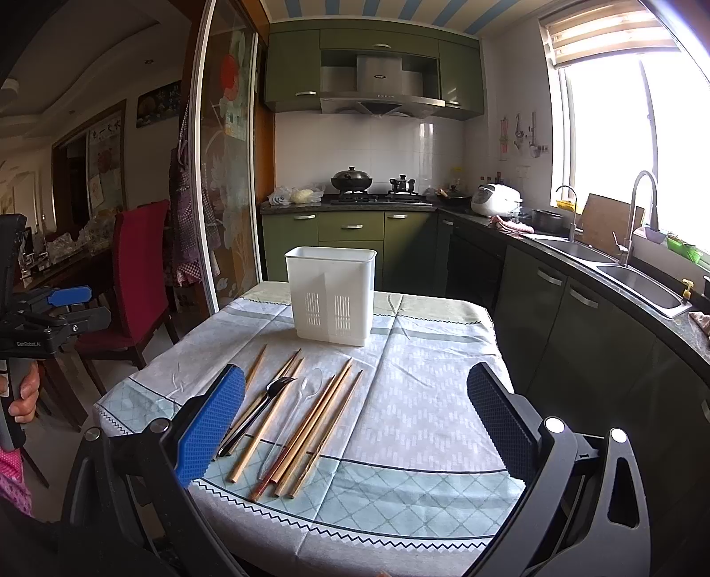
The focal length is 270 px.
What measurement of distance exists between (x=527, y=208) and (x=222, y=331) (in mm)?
1794

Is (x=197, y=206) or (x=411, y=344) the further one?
(x=197, y=206)

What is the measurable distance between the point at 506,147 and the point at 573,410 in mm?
1825

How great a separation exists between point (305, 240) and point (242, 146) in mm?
789

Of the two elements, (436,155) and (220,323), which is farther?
(436,155)

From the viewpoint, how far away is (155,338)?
161.5 cm

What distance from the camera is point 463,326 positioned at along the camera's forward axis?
514 mm

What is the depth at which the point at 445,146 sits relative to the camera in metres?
2.134

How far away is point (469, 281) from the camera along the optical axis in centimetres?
143.6

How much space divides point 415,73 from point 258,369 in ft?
8.559

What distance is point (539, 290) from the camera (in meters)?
0.846

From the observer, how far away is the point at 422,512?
197 mm

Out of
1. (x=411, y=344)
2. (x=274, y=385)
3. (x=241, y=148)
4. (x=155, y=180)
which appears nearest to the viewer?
(x=274, y=385)

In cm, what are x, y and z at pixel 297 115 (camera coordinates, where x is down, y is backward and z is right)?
(-151.9, -194.9, -47.4)

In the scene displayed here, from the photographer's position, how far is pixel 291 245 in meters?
1.888

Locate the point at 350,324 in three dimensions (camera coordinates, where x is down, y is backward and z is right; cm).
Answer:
(5.1, -44.8, -0.4)

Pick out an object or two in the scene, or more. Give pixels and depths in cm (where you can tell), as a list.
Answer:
- red chair (137, 284): 90.7 cm
- black plastic fork (260, 408): 32.8 cm
- sink (639, 284)
- white slotted utensil holder (330, 294): 43.3 cm
- clothed table (425, 399): 34.7 cm
- clear plastic spoon (308, 391)

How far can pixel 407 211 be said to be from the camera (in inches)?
72.11
